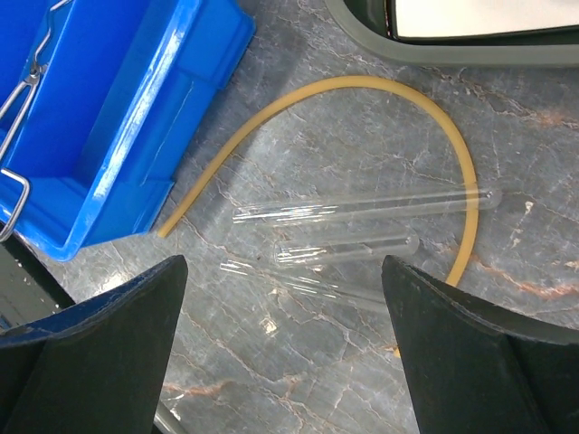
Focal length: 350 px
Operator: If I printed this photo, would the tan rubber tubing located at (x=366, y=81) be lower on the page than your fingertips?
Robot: No.
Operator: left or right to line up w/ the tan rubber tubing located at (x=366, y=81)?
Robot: Right.
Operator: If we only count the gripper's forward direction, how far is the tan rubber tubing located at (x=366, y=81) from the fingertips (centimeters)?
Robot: Around 14.7 centimeters.
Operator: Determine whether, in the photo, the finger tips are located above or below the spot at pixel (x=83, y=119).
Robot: Below.
